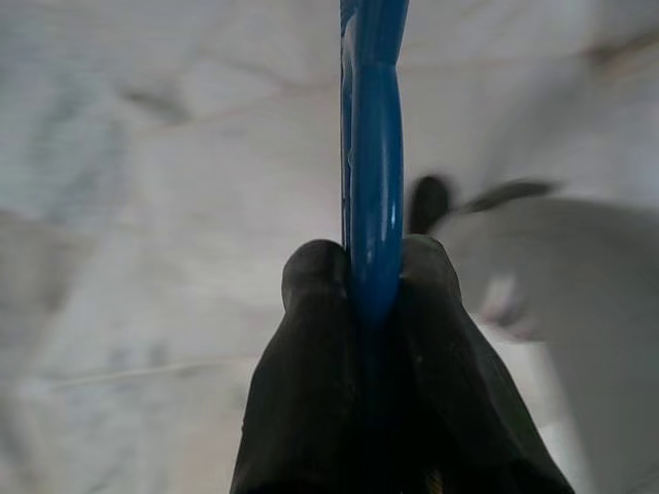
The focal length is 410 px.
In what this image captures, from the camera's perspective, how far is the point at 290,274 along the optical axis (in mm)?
84

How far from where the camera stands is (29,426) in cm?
78.8

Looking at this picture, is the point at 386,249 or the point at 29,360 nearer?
the point at 386,249

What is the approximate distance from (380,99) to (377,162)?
1.0cm

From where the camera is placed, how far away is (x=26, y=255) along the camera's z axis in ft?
2.45

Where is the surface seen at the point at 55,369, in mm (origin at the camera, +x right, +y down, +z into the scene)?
(-521, 223, 763)

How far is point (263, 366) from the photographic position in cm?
6.5

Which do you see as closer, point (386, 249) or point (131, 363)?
point (386, 249)

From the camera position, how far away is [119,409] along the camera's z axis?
2.484 ft

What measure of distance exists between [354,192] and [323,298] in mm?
19

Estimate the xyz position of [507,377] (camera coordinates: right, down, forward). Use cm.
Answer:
(2.6, 1.9, 6.2)

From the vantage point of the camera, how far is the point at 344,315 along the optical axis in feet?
0.22

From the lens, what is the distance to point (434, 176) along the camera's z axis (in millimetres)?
564

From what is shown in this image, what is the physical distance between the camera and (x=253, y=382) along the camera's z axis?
0.07 metres

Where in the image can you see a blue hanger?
(373,154)

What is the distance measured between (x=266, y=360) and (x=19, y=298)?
2.954 ft

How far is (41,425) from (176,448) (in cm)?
28.0
